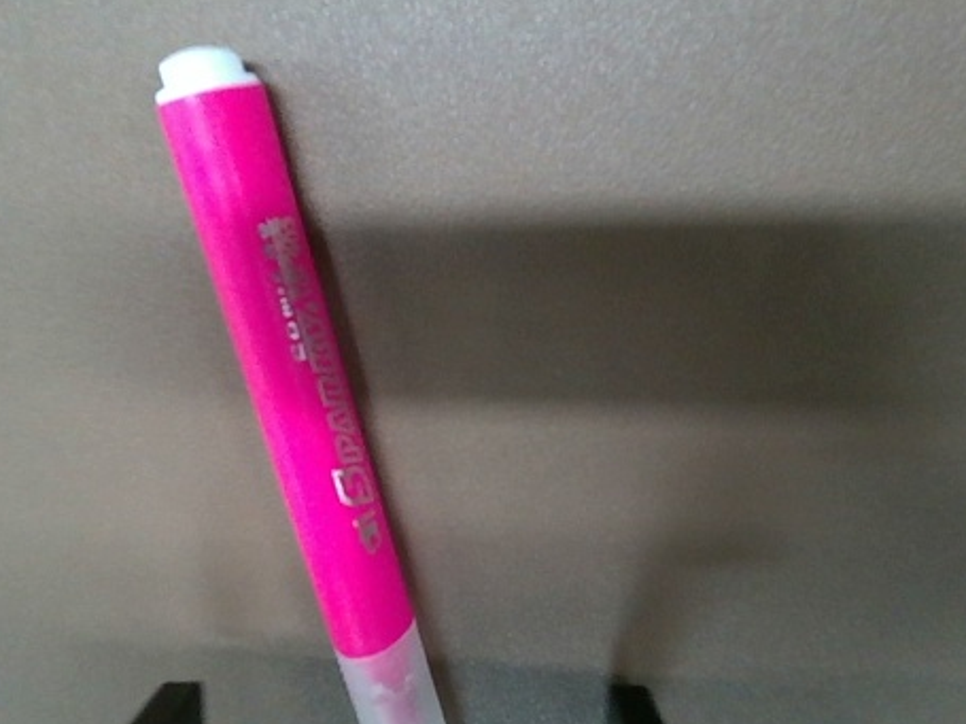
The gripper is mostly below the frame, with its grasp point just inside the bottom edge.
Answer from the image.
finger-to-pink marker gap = 3 inches
